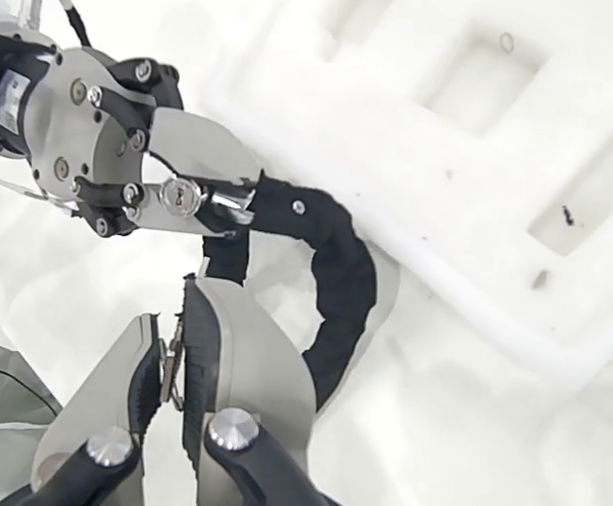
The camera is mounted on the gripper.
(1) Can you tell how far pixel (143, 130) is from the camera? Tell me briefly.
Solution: The picture puts pixel (143, 130) at a depth of 8.3 inches.
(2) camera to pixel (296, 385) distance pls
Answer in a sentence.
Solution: Seen from the camera, pixel (296, 385) lies at a depth of 3.9 inches.
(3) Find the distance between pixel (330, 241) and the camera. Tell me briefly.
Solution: Pixel (330, 241) appears at a camera distance of 10.1 inches.
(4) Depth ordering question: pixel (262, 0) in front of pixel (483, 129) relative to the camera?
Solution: no
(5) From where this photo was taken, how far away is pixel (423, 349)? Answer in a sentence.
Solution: Relative to the camera, pixel (423, 349) sits at a depth of 12.8 inches.
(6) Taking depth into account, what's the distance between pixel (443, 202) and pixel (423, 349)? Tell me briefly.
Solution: distance from pixel (443, 202) to pixel (423, 349) is roughly 3.7 inches
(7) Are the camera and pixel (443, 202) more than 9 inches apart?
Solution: yes
